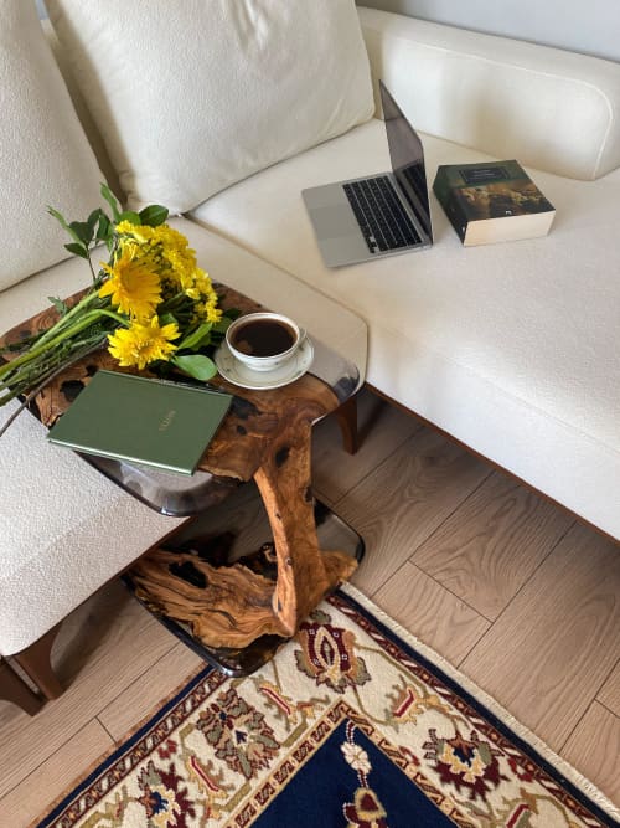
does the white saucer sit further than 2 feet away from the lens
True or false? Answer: True
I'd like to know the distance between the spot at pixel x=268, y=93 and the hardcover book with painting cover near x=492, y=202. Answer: About 1.4 feet
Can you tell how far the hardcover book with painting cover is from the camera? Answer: About 4.2 feet
